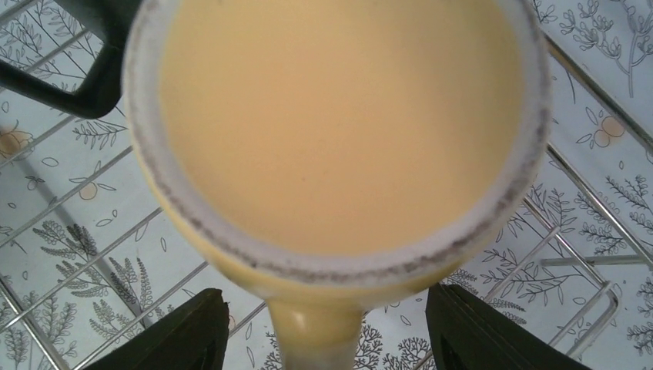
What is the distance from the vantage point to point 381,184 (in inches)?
2.06

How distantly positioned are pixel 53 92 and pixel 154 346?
0.319 ft

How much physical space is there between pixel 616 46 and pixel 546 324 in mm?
160

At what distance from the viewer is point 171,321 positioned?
2.81 inches

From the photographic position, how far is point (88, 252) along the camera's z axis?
16.3 centimetres

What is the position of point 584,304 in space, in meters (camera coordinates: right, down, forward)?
(0.130, 0.059, 0.166)

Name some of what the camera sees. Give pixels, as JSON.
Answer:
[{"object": "yellow cup", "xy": [339, 124]}, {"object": "handle", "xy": [317, 342]}]

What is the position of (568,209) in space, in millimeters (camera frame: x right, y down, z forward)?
(127, 11, 173)

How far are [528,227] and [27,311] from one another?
0.825 ft

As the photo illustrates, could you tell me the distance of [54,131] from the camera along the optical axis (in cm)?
17.2

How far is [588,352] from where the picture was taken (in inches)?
6.40

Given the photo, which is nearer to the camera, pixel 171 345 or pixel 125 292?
pixel 171 345

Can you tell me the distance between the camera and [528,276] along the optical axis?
16.7 centimetres

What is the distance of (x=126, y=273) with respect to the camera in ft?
0.532

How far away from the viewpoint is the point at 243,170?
5.2 centimetres

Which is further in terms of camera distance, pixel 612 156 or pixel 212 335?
pixel 612 156

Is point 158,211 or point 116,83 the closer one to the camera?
point 116,83

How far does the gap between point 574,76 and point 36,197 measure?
29.5 centimetres
